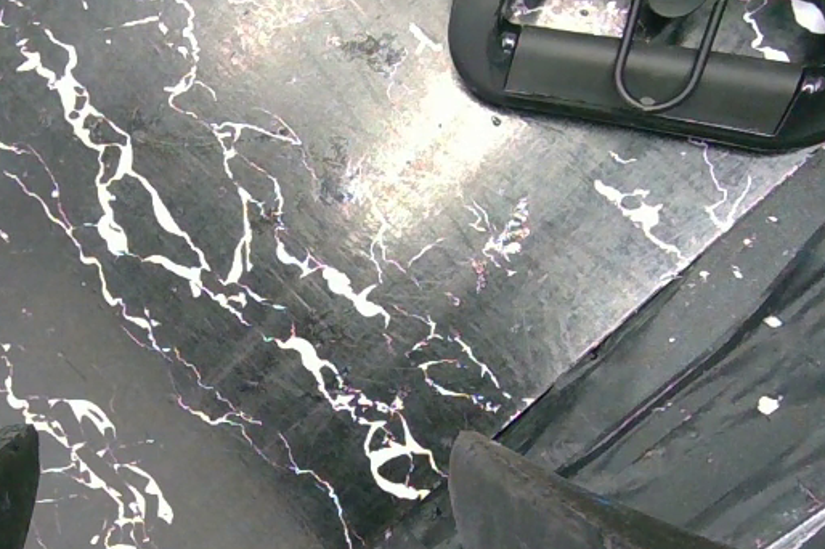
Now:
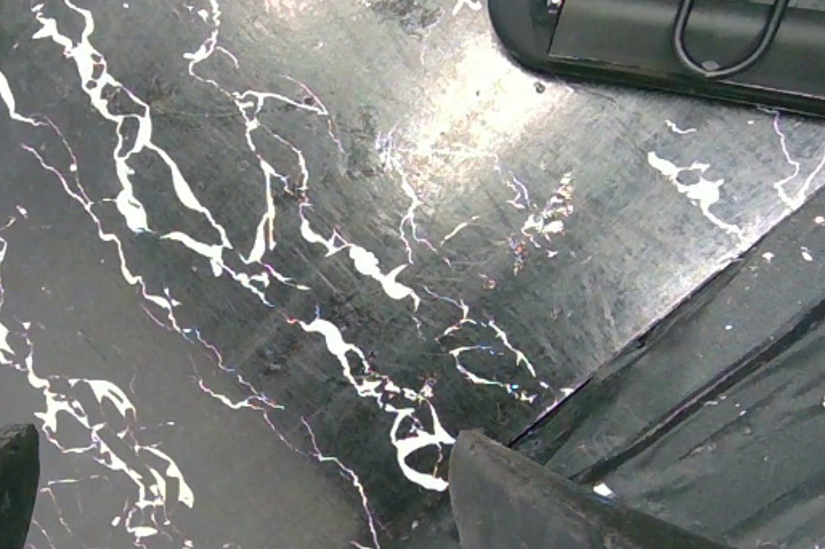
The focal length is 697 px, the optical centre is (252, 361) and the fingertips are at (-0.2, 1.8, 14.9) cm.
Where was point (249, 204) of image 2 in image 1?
[227, 228]
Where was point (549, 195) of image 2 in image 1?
[507, 218]
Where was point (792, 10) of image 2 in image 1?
[714, 54]
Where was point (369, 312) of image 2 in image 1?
[342, 329]
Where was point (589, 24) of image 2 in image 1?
[540, 64]
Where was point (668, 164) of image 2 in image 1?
[613, 191]
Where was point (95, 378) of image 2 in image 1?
[75, 397]
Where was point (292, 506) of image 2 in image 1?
[270, 519]
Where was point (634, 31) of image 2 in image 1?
[580, 70]
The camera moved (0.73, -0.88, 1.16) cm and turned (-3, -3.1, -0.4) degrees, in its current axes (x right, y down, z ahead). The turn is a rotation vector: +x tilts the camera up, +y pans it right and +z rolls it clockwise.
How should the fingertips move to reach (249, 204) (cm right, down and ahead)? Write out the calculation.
Same point in image 1: (227, 228)
Lens distortion: small
With the camera's turn undone = (227, 228) rotated by (3, 3.1, 0.4) degrees = (266, 190)
Parallax in x = 266 - 249 = 17 px
Pixels from centre = 266 - 252 = 14 px
Depth = (focal length × move right - pixels from centre × move ahead) / parallax = (697 × 0.73 - 14 × 1.16) / 17 = (508.81 - 16.24) / 17 = 492.57 / 17 = 29.0 cm
Right of the camera = (x - centre x) × depth / focal length = (249 - 252) × 29.0 / 697 = -0.1 cm
Down from the camera = (y - centre y) × depth / focal length = (204 - 361) × 29.0 / 697 = -6.5 cm
Offset = (right, down, depth) - fingertips = (-0.1, -6.5, 29.0) - (-0.2, 1.8, 14.9) = (0.1, -8.3, 14.1) cm
If I closed now, would that point be between the fingertips? no
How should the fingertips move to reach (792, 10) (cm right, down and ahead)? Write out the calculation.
Same point in image 1: (714, 54)
Lens distortion: small
With the camera's turn undone = (714, 54) rotated by (3, 3.1, 0.4) degrees = (786, 0)
Parallax in y = 0 - 10 = -10 px
Pixels from centre = 0 - 361 = -361 px
Depth = (focal length × move down - pixels from centre × move ahead) / parallax = (697 × (-0.88) - (-361) × 1.16) / (-10) = (-613.36 - (-418.76)) / (-10) = -194.6 / (-10) = 19.5 cm
Right of the camera ≈ 15.4 cm
Down from the camera ≈ -10.0 cm
Offset = (right, down, depth) - fingertips = (15.4, -10.0, 19.5) - (-0.2, 1.8, 14.9) = (15.6, -11.8, 4.6) cm
If I closed now, would that point be between the fingertips? no
